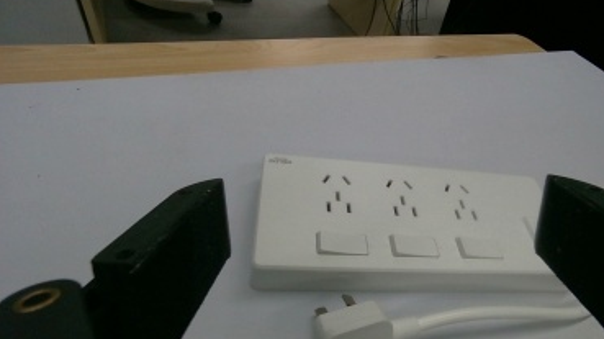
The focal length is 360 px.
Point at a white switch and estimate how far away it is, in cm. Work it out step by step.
Pixel: (336, 243)
Opposite edges: (316, 243), (367, 243)
Size in the image = 367 - 316 = 51 px
Actual size ≈ 3.0 cm
Depth = focal length × actual size / size in the image = 360 × 3.0 / 51 = 21.2 cm
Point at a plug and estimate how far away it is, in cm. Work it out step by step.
Pixel: (354, 331)
Opposite edges: (315, 331), (392, 331)
Size in the image = 392 - 315 = 77 px
Actual size ≈ 3.6 cm
Depth = focal length × actual size / size in the image = 360 × 3.6 / 77 = 16.8 cm
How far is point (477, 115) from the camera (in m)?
0.38
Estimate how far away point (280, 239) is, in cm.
19.5
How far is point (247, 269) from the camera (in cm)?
20.5
